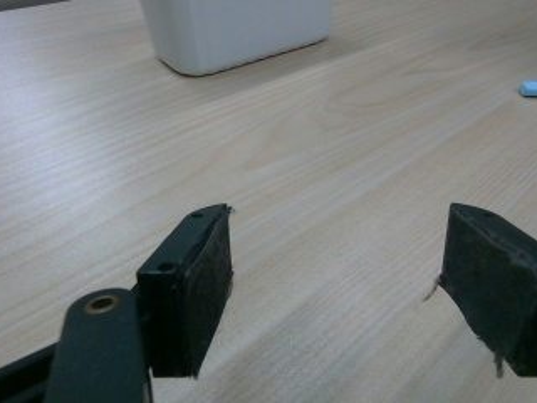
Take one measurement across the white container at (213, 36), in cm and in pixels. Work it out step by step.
Real span ≈ 13.4 cm
Edge pixels: (151, 37), (324, 37)
Span in pixels = 324 − 151 = 173 px
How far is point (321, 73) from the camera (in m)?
0.269
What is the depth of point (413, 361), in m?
0.120
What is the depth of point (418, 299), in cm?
13.7
